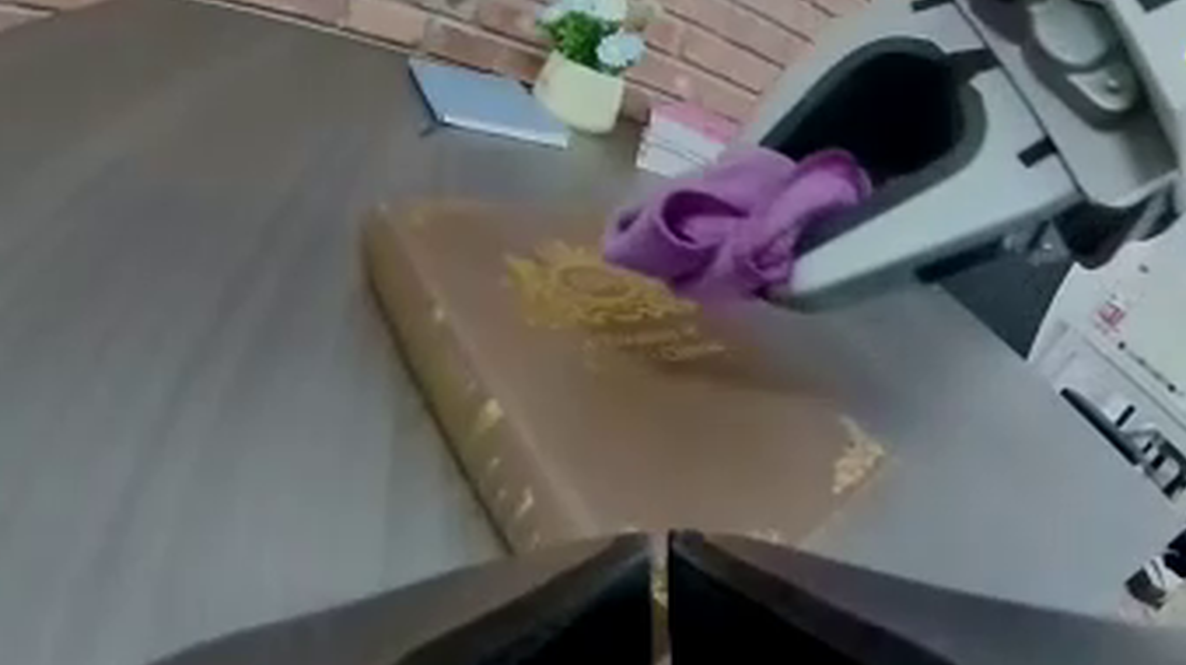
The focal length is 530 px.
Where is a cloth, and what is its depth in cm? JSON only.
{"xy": [736, 215], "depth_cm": 15.8}
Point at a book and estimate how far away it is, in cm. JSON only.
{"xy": [579, 358], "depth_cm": 18.9}
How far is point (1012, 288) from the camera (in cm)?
105.9
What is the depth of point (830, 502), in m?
0.176
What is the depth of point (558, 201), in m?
0.432
